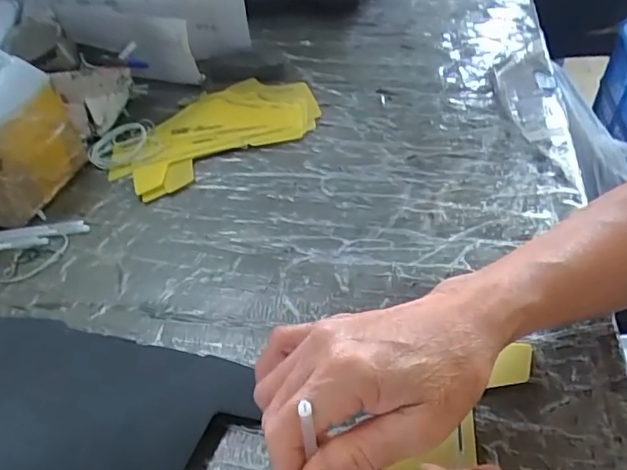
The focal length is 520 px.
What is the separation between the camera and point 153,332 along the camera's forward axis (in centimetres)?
37.0

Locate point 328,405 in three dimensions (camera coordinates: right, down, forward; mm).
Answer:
(6, 71, 215)

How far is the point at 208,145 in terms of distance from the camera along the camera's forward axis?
50.9 centimetres

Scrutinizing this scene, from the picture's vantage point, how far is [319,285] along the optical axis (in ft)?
1.27

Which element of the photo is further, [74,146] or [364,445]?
[74,146]

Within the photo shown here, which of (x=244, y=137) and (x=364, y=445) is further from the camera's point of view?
(x=244, y=137)

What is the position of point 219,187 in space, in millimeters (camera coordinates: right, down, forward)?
(-86, -44, 475)

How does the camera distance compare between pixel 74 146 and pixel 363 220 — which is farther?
pixel 74 146

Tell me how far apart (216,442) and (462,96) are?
1.355 feet

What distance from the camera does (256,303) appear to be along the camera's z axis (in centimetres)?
38.0

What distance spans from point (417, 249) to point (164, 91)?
0.36 metres

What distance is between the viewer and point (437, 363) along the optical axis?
8.70 inches

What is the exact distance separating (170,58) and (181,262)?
262mm

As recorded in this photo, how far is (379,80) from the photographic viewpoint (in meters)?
0.58

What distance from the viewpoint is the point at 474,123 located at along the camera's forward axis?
50.6 cm

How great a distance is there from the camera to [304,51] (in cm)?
63.6

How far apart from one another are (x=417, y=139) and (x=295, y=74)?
0.18 meters

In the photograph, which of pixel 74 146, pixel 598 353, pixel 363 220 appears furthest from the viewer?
pixel 74 146

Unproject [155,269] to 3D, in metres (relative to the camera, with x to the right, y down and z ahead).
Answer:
(-0.126, 0.028, 0.412)

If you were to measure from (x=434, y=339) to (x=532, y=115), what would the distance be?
1.187 ft

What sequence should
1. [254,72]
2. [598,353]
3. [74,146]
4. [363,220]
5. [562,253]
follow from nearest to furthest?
[562,253], [598,353], [363,220], [74,146], [254,72]

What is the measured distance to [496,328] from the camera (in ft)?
0.79

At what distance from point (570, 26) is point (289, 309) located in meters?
1.00
